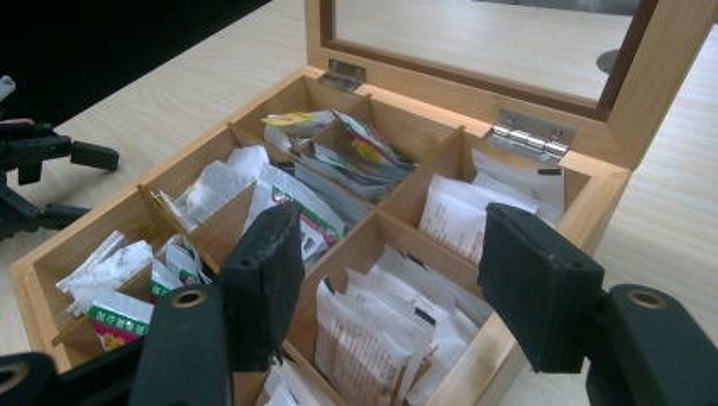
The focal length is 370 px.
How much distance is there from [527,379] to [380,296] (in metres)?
0.088

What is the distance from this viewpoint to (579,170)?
16.3 cm

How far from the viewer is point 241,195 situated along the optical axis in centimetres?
20.1

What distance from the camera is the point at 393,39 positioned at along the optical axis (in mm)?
231

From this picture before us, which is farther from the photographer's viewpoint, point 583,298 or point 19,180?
point 19,180

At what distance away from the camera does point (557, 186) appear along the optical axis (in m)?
0.172

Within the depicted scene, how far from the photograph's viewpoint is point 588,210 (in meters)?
0.150

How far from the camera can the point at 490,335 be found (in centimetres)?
12.6

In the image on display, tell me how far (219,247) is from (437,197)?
0.396 feet

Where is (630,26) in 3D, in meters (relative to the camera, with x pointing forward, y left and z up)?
(0.141, -0.105, 0.068)

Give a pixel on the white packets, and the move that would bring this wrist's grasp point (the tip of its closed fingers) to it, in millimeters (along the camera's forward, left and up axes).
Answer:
(373, 325), offset (32, 3, -42)

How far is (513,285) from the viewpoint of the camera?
0.083 meters

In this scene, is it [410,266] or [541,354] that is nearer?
[541,354]

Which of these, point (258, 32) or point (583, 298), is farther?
point (258, 32)

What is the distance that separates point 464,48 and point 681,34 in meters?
0.093

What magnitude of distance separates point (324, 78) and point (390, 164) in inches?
3.79

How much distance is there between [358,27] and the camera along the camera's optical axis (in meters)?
0.248

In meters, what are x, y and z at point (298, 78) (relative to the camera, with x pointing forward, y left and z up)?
(0.276, 0.045, 0.093)
